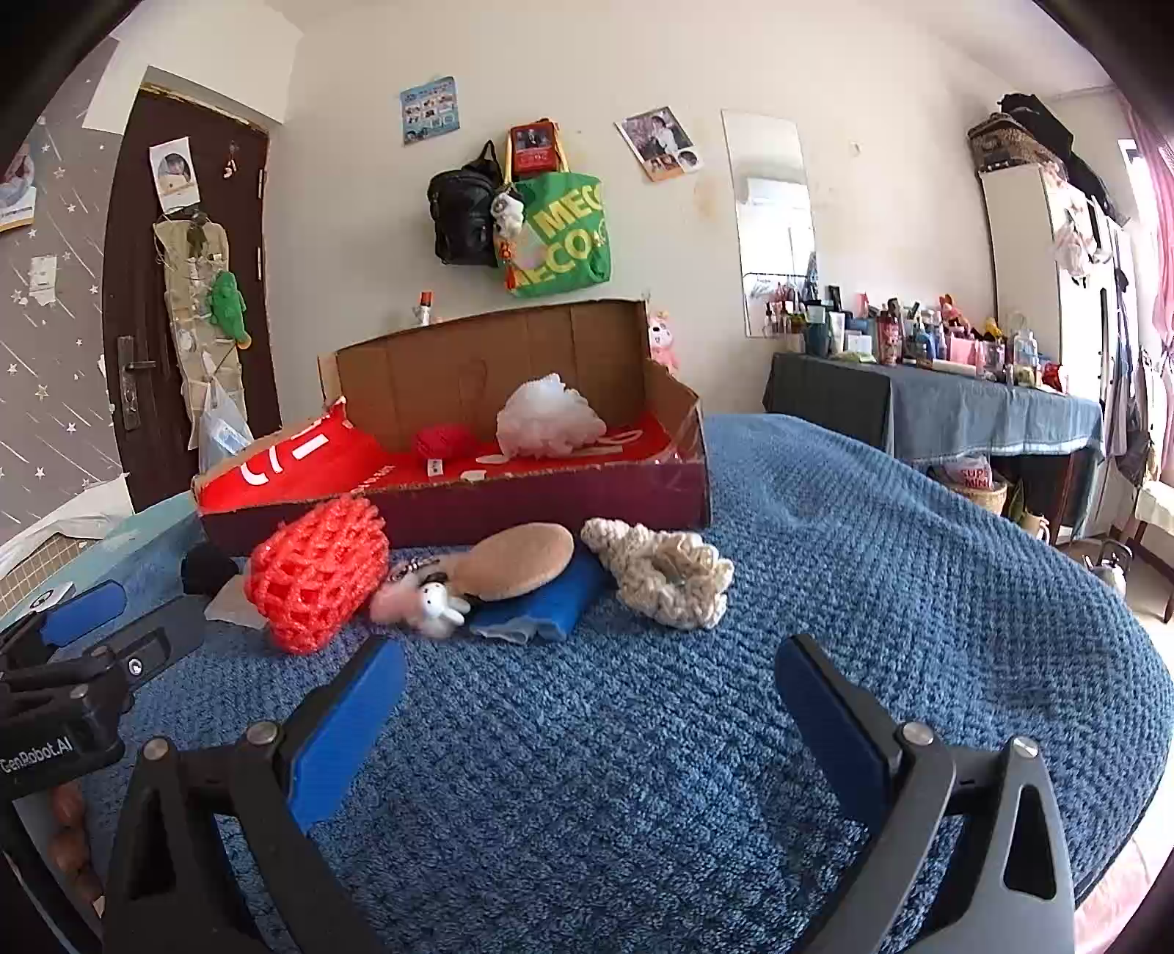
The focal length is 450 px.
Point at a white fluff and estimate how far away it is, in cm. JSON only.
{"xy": [544, 419], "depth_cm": 36.6}
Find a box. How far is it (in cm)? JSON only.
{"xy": [450, 372], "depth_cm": 45.7}
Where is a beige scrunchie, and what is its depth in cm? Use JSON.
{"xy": [674, 577], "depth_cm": 16.9}
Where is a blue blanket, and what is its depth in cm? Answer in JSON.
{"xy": [621, 787], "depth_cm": 10.2}
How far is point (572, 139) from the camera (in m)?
1.112
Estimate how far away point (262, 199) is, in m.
1.096
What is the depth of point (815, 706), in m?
0.081
